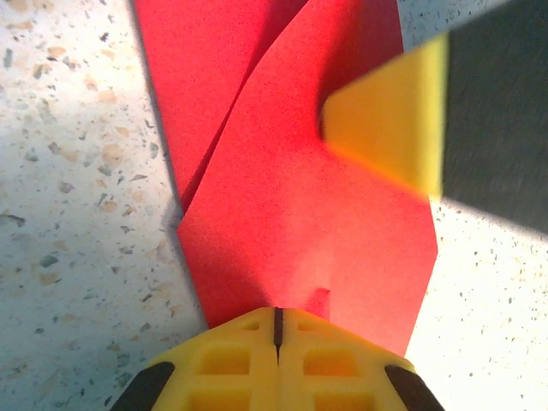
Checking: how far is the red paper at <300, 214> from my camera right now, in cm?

9.8

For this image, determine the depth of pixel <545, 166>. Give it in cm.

6.6

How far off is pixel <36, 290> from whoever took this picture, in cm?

6.7

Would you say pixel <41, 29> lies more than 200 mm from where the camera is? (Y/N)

N

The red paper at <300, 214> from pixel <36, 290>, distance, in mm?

65

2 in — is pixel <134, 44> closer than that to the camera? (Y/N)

N

